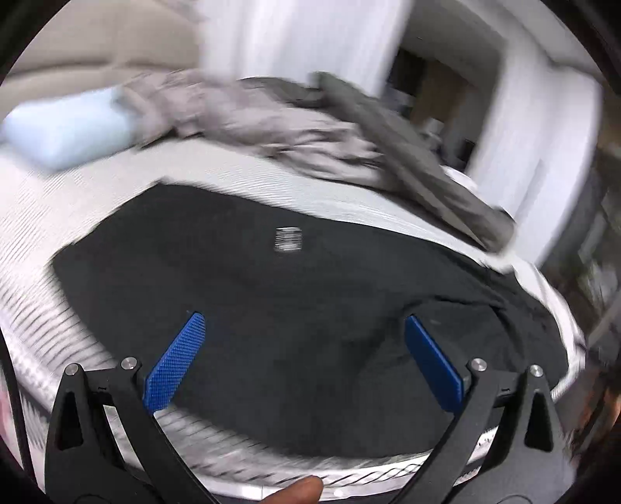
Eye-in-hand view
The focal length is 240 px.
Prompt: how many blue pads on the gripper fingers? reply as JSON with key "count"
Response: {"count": 2}

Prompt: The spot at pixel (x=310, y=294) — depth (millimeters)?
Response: 277

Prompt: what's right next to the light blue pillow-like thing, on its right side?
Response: crumpled greyish fabric

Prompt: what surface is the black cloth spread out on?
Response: It's spread out on a bed with a white textured cover.

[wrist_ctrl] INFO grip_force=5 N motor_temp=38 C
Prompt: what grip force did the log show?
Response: The log shows a grip force of 5 N.

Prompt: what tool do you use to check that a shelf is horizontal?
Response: a spirit level

